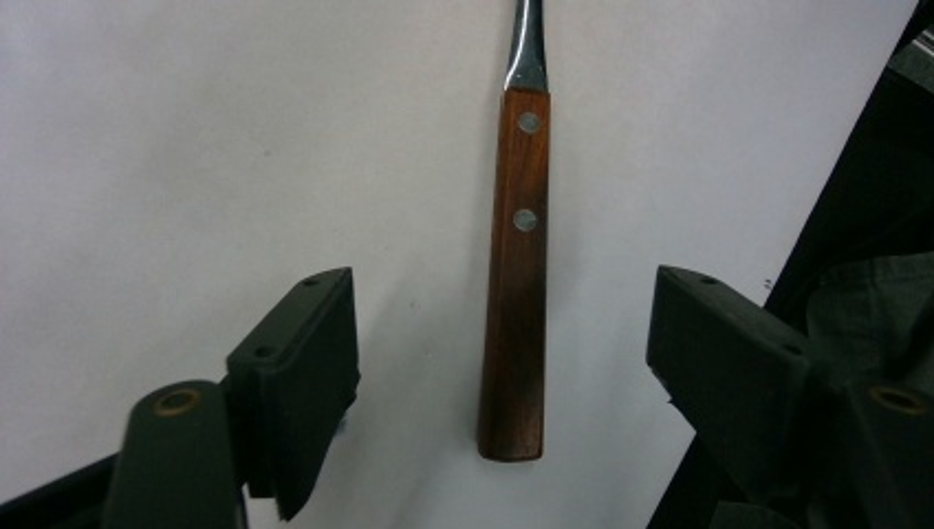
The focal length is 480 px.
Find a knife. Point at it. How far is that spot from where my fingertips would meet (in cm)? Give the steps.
Where the fingertips would meet: pixel (507, 296), depth ≈ 11.4 cm
Knife: pixel (509, 428), depth ≈ 12.0 cm
Ahead = object depth - fingertip depth = 12.0 - 11.4 = 0.6 cm
Right of the fingertips ≈ 0.1 cm
Down from the fingertips ≈ 3.4 cm
Total distance = √(ahead² + right² + down²) = √(0.6² + 0.1² + 3.4²) = 3.5 cm
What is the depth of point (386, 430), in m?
0.125
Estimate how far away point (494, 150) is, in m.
0.137
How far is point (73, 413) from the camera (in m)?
0.116
